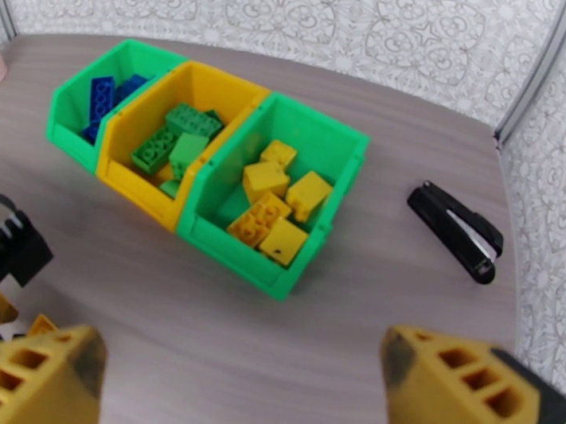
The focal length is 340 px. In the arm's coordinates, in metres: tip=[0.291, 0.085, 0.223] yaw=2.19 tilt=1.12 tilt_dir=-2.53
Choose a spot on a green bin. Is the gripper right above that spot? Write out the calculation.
Green bin: pixel (330, 147)
Spot straight below the gripper: (246, 382)
Error right in the picture ≈ 0.092 m
Error up in the picture ≈ 0.233 m
Picture right, in the arm's axes = (cos(yaw), sin(yaw)) = (cos(2.19), sin(2.19)) = (-0.580, 0.814)
Picture up, in the arm's axes = (-sin(yaw), cos(yaw)) = (-0.814, -0.580)
Move = error right × picture right + error up × picture up = 0.092 × (-0.580, 0.814) + 0.233 × (-0.814, -0.580) = (-0.243, -0.060) m
Goal = tip + move = (0.291, 0.085) + (-0.243, -0.060) = (0.048, 0.025) m
Distance to move = √((-0.243)² + (-0.060)²) = 0.250 m
Lined up (within 0.02 m)? 0.250 ≥ 0.02, so no
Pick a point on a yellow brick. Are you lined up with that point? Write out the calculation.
Yellow brick: pixel (306, 194)
Spot straight below the gripper: (246, 382)
Error right in the picture ≈ 0.060 m
Error up in the picture ≈ 0.181 m
Picture right, in the arm's axes = (cos(yaw), sin(yaw)) = (cos(2.19), sin(2.19)) = (-0.580, 0.814)
Picture up, in the arm's axes = (-sin(yaw), cos(yaw)) = (-0.814, -0.580)
Move = error right × picture right + error up × picture up = 0.060 × (-0.580, 0.814) + 0.181 × (-0.814, -0.580) = (-0.182, -0.056) m
Goal = tip + move = (0.291, 0.085) + (-0.182, -0.056) = (0.109, 0.029) m
Distance to move = √((-0.182)² + (-0.056)²) = 0.190 m
Lined up (within 0.02 m)? 0.190 ≥ 0.02, so no
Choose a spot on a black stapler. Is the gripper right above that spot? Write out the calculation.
Black stapler: pixel (467, 235)
Spot straight below the gripper: (246, 382)
Error right in the picture ≈ 0.258 m
Error up in the picture ≈ 0.129 m
Picture right, in the arm's axes = (cos(yaw), sin(yaw)) = (cos(2.19), sin(2.19)) = (-0.580, 0.814)
Picture up, in the arm's axes = (-sin(yaw), cos(yaw)) = (-0.814, -0.580)
Move = error right × picture right + error up × picture up = 0.258 × (-0.580, 0.814) + 0.129 × (-0.814, -0.580) = (-0.255, 0.135) m
Goal = tip + move = (0.291, 0.085) + (-0.255, 0.135) = (0.036, 0.220) m
Distance to move = √((-0.255)² + 0.135²) = 0.289 m
Lined up (within 0.02 m)? 0.289 ≥ 0.02, so no
